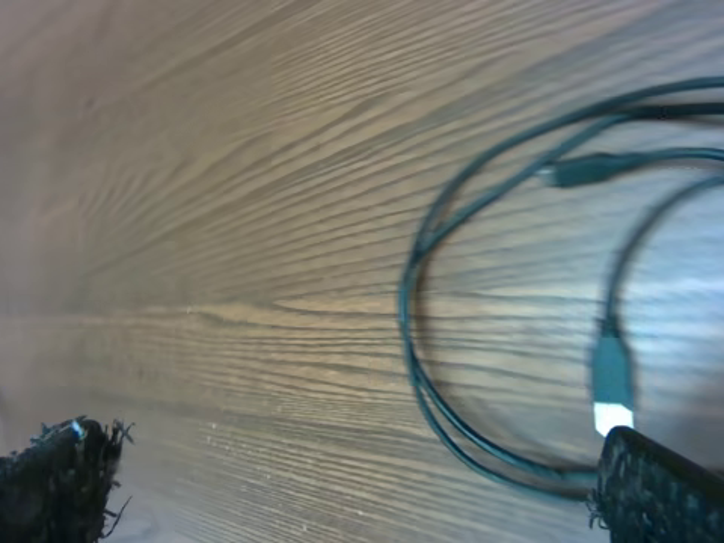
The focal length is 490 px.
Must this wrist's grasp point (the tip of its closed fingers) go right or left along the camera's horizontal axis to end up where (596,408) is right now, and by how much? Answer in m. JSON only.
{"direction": "right", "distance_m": 0.097}

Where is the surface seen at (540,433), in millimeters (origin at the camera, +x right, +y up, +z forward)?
(79, -72, 216)

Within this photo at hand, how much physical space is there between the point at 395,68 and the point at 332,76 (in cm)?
4.9

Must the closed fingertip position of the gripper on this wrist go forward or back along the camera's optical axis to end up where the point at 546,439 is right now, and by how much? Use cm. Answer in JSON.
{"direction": "forward", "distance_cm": 11.9}

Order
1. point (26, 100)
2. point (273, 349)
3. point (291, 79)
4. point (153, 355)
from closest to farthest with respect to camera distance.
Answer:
point (273, 349), point (291, 79), point (153, 355), point (26, 100)

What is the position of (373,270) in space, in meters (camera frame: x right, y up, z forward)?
(0.006, 0.000, 0.277)

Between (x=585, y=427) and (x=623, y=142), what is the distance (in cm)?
12.3

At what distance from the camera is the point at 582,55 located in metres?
0.224

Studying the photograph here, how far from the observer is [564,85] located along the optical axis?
0.745 feet

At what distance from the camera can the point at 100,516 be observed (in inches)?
3.40

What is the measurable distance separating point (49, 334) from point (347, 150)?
0.401m

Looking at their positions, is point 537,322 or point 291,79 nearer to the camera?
point 537,322

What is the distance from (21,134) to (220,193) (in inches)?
16.86

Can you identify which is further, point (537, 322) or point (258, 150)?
point (258, 150)

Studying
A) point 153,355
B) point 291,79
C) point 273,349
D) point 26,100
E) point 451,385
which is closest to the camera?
point 451,385

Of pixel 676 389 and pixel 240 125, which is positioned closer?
pixel 676 389

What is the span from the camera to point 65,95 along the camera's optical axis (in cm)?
55.0

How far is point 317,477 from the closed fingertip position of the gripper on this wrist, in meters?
0.209

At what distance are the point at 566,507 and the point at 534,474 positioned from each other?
0.017 metres

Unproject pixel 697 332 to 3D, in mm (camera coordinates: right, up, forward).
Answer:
(129, -24, 187)

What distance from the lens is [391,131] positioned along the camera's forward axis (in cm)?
28.2

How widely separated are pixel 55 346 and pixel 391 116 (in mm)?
422

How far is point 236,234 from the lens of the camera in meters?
0.349

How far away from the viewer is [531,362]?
221mm

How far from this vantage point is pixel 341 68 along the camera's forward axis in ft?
1.016

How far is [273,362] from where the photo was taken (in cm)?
31.4

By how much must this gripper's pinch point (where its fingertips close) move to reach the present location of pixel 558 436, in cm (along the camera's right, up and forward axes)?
(8.5, -3.7, 11.6)
